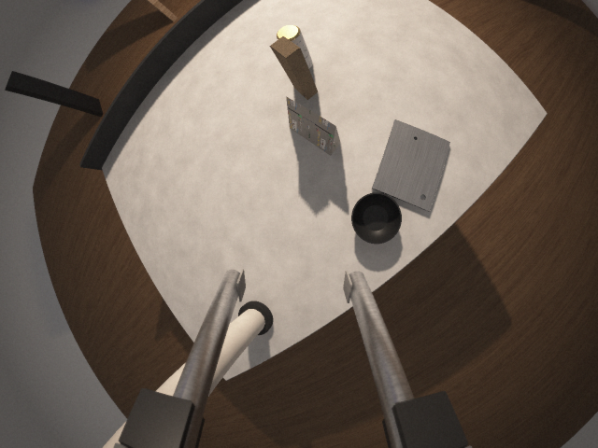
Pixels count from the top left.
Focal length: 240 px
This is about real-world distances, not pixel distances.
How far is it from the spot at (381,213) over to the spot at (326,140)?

191 mm

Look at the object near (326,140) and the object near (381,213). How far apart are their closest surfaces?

120 mm

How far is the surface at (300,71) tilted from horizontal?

90°

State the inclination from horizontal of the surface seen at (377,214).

0°

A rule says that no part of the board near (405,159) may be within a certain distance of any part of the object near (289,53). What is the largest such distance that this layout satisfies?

191 mm

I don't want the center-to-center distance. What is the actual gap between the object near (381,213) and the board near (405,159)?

14 mm

